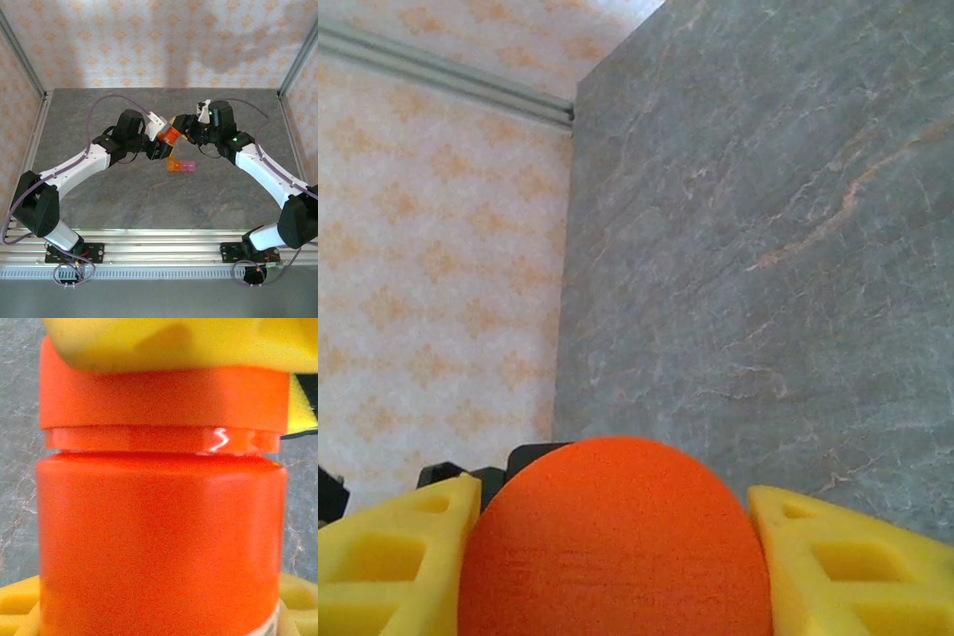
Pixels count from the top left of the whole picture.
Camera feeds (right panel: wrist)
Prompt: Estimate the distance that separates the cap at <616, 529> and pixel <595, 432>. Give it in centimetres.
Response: Approximately 53.6 centimetres

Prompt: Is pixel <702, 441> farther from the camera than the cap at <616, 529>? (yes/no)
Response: Yes

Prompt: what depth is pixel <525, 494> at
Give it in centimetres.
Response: Approximately 8.1 centimetres

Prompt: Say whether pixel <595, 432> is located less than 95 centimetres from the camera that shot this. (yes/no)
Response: Yes

